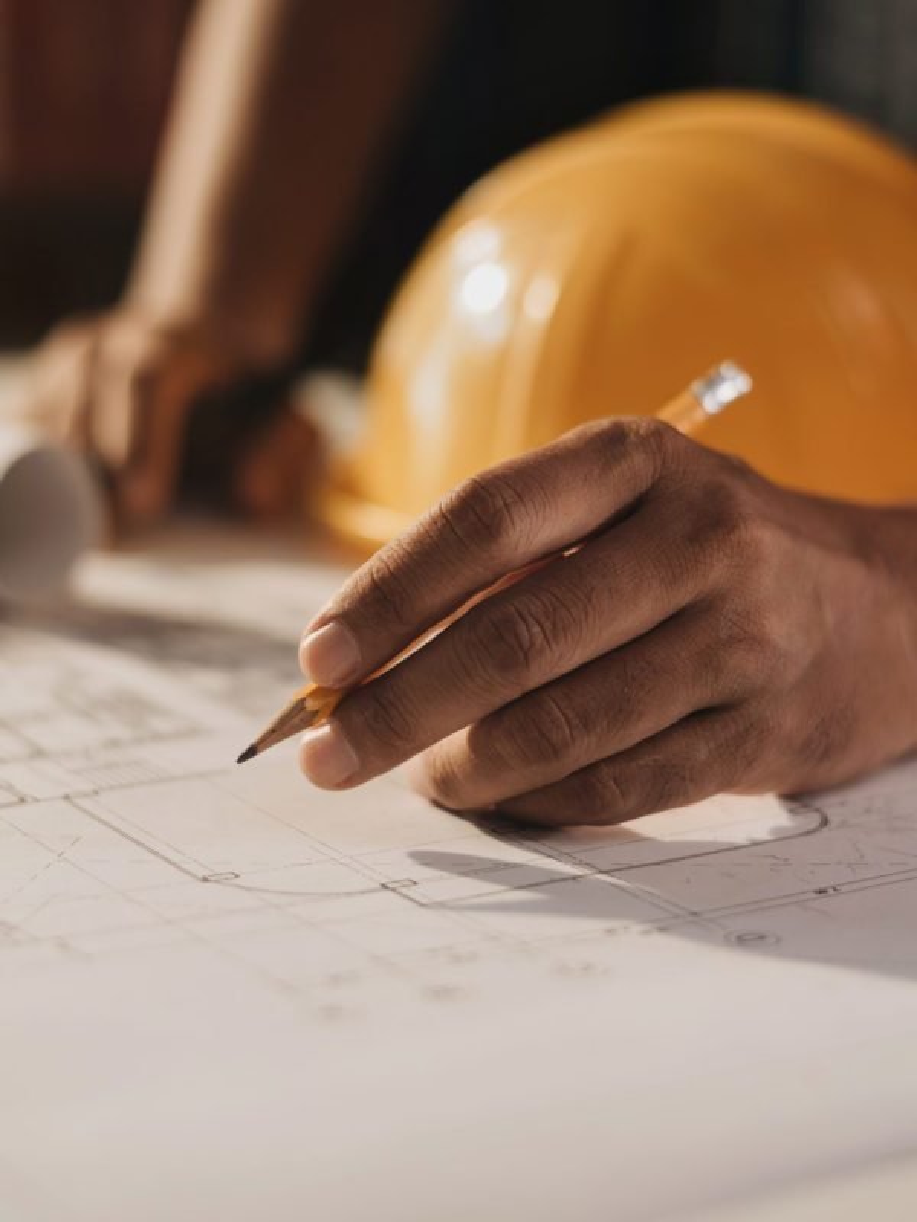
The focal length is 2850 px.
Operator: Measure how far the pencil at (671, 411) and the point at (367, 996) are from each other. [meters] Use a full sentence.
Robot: The real-world distance between the pencil at (671, 411) and the point at (367, 996) is approximately 0.184 metres.
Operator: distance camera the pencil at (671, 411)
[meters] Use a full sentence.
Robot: The camera is separated from the pencil at (671, 411) by 0.656 metres.
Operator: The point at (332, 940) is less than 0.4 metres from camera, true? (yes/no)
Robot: no
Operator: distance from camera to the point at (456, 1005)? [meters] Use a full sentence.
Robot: In camera coordinates, the point at (456, 1005) has a depth of 0.530 metres.
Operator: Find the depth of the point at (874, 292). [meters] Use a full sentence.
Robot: Along the camera's viewing axis, the point at (874, 292) is 0.782 metres out.
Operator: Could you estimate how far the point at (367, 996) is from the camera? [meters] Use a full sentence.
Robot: In camera coordinates, the point at (367, 996) has a depth of 0.532 metres.
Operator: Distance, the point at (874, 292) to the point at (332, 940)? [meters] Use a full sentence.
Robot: distance from the point at (874, 292) to the point at (332, 940) is roughly 0.307 metres
